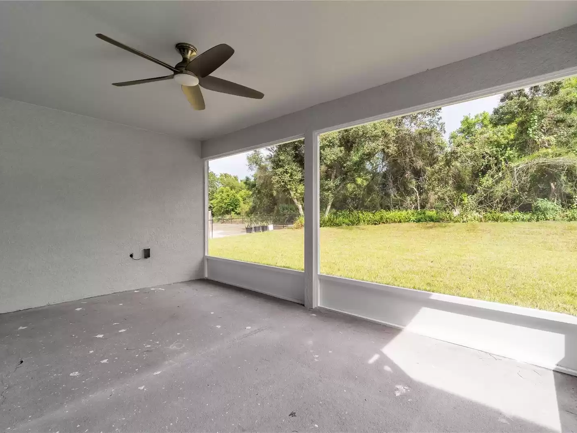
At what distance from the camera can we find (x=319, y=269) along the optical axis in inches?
140

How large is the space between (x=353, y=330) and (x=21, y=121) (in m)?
4.62

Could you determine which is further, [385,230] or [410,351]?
[385,230]

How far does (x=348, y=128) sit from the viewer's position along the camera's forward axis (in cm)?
339

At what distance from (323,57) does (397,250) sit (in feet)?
6.88

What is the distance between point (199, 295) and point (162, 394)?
2333 millimetres

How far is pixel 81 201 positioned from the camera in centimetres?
398

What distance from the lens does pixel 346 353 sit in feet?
7.81

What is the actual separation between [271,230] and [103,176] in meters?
2.59

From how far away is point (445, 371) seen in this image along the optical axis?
6.81 ft

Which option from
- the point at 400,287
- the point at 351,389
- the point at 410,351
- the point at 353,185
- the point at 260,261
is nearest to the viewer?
the point at 351,389

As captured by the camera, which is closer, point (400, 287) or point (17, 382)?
point (17, 382)

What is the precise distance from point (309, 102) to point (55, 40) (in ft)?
7.90

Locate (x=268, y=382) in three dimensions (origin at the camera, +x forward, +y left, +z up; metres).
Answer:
(1.99, 0.14, -1.18)

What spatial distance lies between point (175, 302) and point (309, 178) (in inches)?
96.4

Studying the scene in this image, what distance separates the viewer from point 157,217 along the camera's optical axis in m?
4.75

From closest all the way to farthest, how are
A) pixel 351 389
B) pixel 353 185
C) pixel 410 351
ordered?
pixel 351 389 < pixel 410 351 < pixel 353 185

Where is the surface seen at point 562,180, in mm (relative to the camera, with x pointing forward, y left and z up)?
(2185, -2193, 291)

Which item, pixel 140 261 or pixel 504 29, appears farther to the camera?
pixel 140 261

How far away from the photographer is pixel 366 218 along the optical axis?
3.33m

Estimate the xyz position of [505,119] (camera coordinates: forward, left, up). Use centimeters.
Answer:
(246, -195, 87)

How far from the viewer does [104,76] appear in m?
2.77

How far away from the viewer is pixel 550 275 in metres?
2.24
